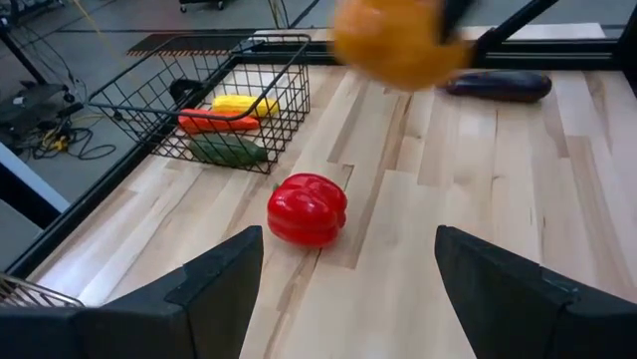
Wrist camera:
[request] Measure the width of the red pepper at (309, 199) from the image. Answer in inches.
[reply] It's about 3.3 inches across.
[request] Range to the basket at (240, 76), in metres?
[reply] Looks like 0.698 metres.
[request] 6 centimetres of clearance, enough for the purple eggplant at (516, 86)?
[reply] yes
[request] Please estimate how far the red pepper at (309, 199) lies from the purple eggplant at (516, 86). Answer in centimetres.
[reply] Around 37.5 centimetres.
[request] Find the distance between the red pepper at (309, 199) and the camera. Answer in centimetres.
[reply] The camera is 33.7 centimetres from the red pepper at (309, 199).
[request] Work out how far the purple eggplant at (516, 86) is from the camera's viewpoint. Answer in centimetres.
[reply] 48.1 centimetres, roughly.
